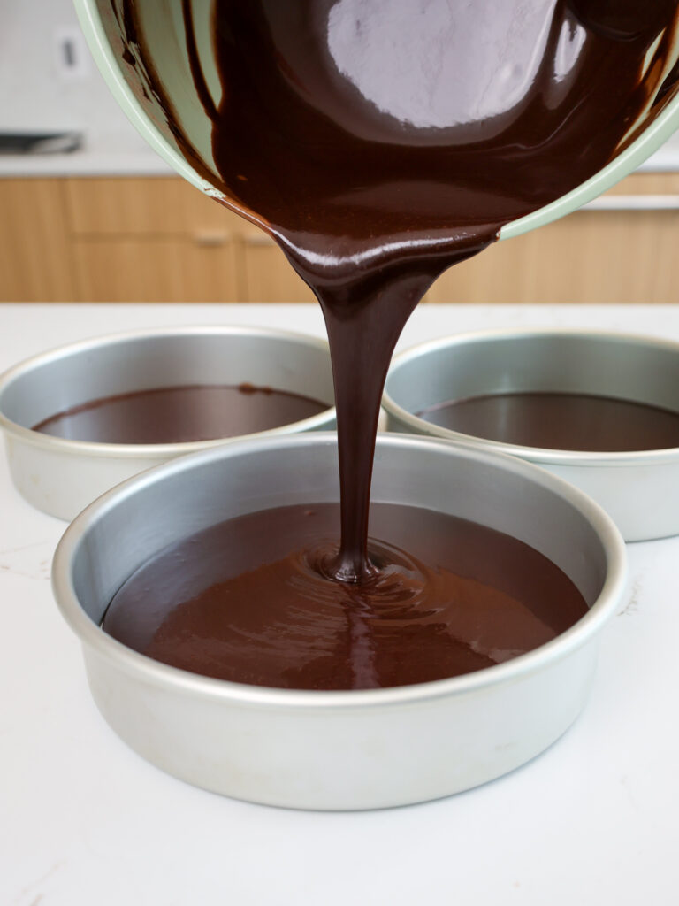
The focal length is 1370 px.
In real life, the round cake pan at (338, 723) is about 20.2 centimetres long.
